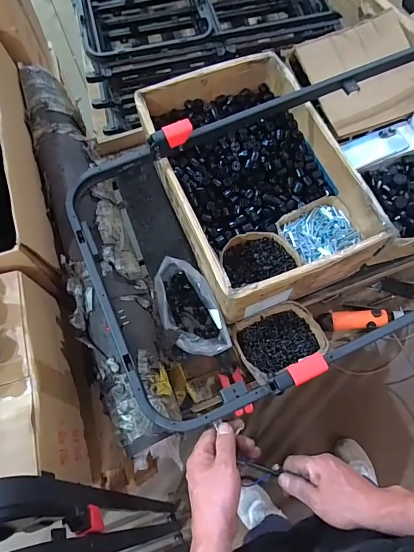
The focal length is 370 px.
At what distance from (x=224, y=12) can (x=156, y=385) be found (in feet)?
7.062

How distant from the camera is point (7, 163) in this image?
0.636 metres

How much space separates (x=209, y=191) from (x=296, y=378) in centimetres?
50.7

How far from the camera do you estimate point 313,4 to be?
1.785 m

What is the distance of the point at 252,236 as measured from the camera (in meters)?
0.796

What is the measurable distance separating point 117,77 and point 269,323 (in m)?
1.335

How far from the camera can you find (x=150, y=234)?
89.1 cm

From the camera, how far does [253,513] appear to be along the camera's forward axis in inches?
47.39

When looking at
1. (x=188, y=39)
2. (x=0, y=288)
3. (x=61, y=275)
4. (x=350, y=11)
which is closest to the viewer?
(x=0, y=288)

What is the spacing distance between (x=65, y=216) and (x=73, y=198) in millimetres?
36

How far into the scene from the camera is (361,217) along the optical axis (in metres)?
0.769

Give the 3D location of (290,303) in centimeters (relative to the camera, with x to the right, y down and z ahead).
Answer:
(17.5, 5.7, 78.6)

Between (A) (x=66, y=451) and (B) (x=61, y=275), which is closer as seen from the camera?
(A) (x=66, y=451)

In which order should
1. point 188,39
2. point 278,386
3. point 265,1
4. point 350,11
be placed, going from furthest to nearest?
1. point 265,1
2. point 188,39
3. point 350,11
4. point 278,386

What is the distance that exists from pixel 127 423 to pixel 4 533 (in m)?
0.195

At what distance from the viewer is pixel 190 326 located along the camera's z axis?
811 millimetres

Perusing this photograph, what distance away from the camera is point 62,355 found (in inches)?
25.59

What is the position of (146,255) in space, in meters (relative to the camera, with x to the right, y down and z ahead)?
(-0.143, -0.048, 0.878)

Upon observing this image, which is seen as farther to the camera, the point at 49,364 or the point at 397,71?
the point at 397,71

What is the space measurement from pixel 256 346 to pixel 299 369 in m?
0.245

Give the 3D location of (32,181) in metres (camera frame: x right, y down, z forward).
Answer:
(-0.336, -0.183, 0.723)

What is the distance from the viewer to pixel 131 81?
1.607 m
